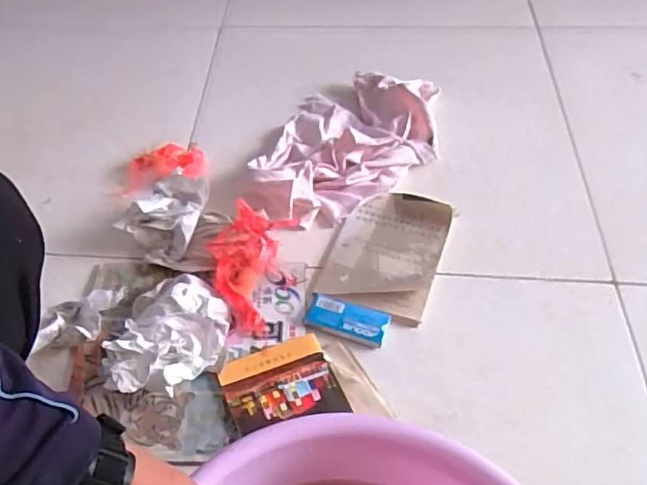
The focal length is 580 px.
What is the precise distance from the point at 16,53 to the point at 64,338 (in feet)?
2.601

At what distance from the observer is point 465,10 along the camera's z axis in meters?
1.175

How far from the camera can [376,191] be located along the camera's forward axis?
0.857 metres

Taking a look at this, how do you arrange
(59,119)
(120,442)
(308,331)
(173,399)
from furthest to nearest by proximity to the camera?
1. (59,119)
2. (308,331)
3. (173,399)
4. (120,442)

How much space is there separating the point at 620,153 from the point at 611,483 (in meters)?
0.569

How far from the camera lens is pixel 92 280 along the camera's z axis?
0.757 metres

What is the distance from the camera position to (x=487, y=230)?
828 mm

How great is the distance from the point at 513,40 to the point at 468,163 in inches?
14.13

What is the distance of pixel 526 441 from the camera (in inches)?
25.24

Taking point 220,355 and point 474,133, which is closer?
point 220,355

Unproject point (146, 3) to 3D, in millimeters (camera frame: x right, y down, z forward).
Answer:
(-395, -524, 1289)

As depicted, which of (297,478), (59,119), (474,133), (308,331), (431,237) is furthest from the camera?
(59,119)

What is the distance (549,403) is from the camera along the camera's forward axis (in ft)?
2.205

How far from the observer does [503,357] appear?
71.2 cm

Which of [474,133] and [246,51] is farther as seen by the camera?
[246,51]

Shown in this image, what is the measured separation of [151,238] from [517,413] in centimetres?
50.9

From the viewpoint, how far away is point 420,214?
832 mm

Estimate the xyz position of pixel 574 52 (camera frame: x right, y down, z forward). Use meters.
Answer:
(0.441, -0.333, 1.124)

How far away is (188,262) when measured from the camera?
76.1cm

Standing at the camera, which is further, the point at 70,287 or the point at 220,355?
the point at 70,287

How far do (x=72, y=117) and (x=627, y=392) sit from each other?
104.2 centimetres

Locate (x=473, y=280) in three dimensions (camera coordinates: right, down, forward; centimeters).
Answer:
(19.3, 5.4, 78.3)

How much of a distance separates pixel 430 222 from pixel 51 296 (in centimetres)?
53.0
